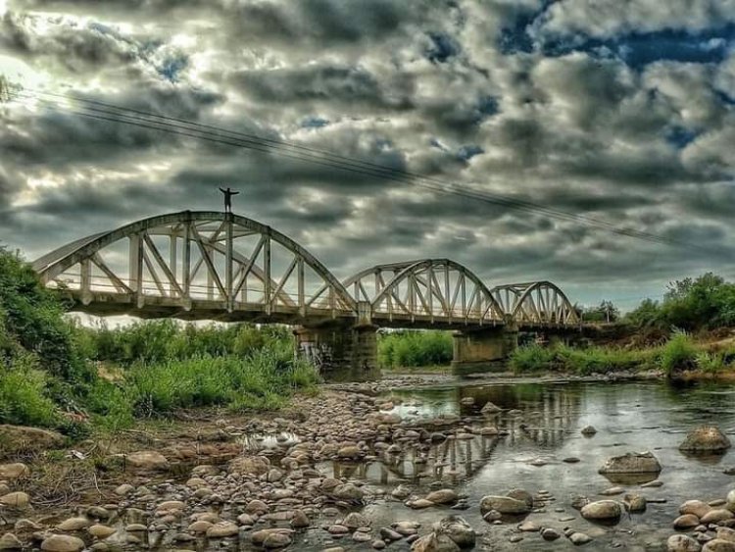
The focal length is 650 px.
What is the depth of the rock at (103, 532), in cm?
700.8
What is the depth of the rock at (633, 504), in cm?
742.2
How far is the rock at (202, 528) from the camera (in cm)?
712.9
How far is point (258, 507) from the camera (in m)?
7.869
